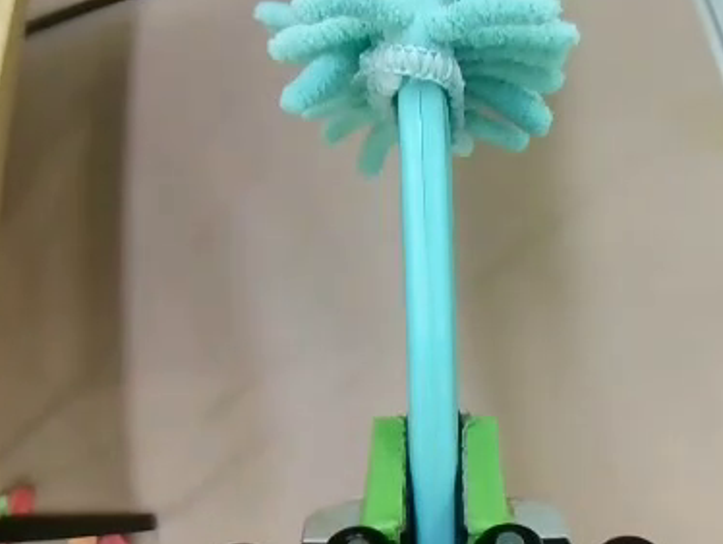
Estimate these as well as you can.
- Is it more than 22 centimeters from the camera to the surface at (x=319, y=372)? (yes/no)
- Yes
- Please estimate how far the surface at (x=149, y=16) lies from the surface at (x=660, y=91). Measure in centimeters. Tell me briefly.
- Just about 38.0 centimeters.
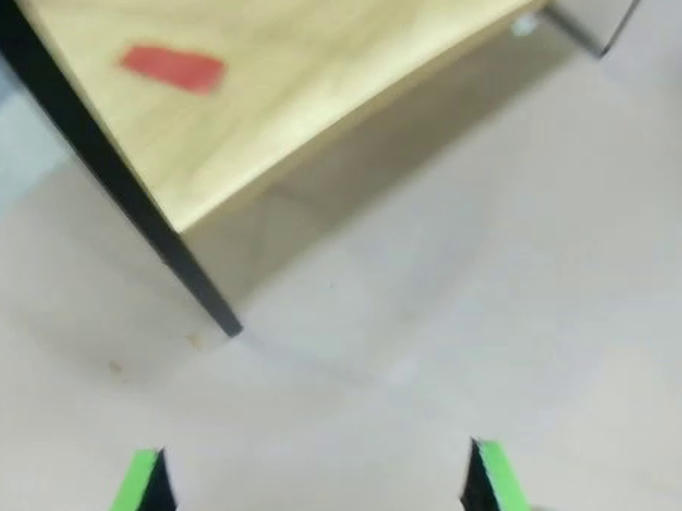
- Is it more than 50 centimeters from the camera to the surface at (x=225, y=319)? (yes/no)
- No
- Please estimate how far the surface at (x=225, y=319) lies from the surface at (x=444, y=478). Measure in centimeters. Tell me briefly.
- Just about 17.0 centimeters.
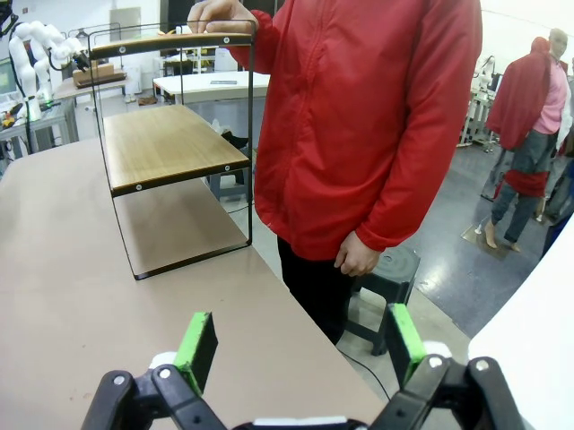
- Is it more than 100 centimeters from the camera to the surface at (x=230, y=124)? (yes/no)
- Yes
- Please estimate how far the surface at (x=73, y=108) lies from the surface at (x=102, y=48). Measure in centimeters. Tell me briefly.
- Just about 295.7 centimeters.
